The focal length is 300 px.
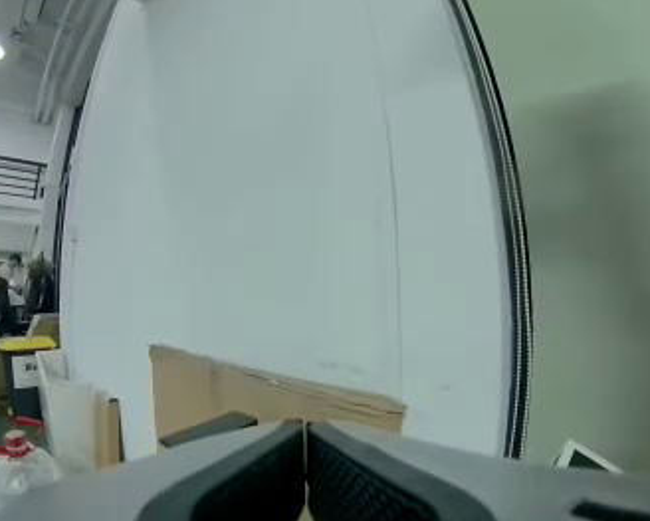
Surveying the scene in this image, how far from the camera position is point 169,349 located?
0.574 m

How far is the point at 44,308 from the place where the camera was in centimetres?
311.4

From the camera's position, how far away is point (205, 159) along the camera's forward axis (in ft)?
1.900

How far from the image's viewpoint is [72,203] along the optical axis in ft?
5.243

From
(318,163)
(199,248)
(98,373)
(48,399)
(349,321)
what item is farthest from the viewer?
(98,373)

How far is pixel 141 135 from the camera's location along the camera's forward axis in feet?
2.797

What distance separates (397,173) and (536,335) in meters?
0.322

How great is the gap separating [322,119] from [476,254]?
26.6 cm

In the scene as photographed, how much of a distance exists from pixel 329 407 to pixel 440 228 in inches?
8.66

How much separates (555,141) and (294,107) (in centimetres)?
40.6

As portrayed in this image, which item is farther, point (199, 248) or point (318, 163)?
point (199, 248)

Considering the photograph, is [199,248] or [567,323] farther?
[199,248]

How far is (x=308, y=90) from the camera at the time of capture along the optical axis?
0.410 metres

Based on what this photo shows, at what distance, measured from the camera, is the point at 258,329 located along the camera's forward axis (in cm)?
43.1

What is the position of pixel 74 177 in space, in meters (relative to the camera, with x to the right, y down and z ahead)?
(-1.698, -0.598, 1.633)

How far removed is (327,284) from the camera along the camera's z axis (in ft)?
1.183

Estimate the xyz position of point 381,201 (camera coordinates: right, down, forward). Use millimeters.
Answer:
(61, -64, 318)

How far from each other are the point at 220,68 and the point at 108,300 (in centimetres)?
87.2

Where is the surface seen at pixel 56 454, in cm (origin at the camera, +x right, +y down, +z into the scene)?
(-102.2, 73.5, 75.4)

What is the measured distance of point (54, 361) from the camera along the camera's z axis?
4.685 feet

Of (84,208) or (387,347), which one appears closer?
(387,347)

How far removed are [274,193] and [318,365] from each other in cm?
25.4

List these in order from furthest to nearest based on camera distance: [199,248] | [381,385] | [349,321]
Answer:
[199,248], [349,321], [381,385]
